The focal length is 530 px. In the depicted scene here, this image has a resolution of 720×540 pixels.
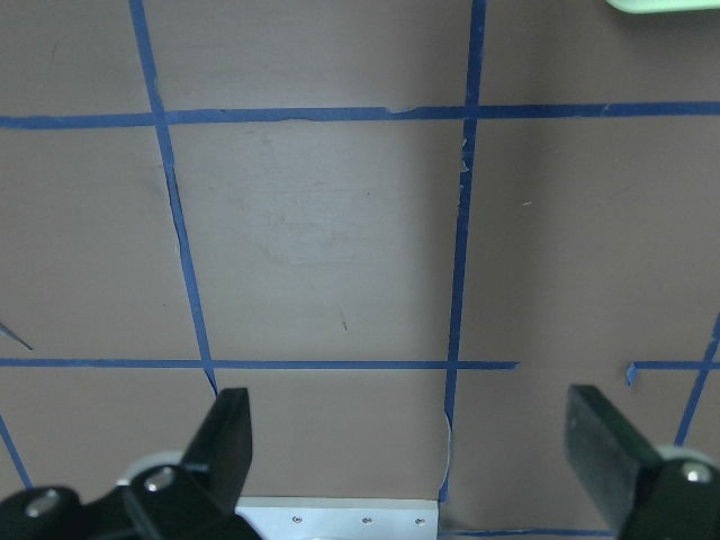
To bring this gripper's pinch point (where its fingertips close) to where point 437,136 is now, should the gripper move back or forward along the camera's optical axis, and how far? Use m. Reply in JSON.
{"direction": "forward", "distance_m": 0.243}

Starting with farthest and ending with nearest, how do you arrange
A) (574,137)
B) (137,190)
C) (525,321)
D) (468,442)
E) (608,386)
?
(468,442)
(608,386)
(525,321)
(137,190)
(574,137)

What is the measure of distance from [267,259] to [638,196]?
0.309 meters

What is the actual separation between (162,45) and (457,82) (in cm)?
21.5

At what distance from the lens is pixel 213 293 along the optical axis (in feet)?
1.551

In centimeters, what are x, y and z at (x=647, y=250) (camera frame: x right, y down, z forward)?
(23.4, -1.5, 44.1)

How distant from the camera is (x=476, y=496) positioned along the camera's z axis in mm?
585

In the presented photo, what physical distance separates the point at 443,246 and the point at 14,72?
1.170ft

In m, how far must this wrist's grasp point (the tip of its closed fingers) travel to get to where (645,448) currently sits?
0.068

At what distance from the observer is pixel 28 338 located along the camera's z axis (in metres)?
0.504

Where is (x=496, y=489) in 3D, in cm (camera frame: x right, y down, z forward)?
(14.0, 24.4, 57.8)

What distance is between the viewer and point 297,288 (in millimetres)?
467

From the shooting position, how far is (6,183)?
432 millimetres

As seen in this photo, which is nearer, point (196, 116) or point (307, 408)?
point (196, 116)

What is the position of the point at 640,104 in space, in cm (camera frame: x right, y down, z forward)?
(20.0, -12.1, 38.7)

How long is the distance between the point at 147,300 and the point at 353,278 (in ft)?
0.624

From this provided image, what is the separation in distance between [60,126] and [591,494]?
44.0 centimetres

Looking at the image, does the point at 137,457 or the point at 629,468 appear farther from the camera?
the point at 137,457

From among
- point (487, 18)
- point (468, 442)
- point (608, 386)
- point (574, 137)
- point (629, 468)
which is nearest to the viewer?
point (629, 468)

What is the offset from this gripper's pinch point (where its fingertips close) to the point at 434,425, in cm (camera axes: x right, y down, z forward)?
(5.6, 12.3, 37.9)

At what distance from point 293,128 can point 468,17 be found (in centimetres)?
14.9

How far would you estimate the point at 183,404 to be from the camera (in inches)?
21.10

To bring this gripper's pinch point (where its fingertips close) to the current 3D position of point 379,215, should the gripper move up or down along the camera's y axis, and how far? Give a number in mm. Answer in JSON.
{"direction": "up", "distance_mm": 82}

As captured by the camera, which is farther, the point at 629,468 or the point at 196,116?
the point at 196,116

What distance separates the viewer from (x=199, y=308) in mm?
481

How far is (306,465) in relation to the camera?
0.571 meters

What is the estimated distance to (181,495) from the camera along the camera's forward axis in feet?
0.307
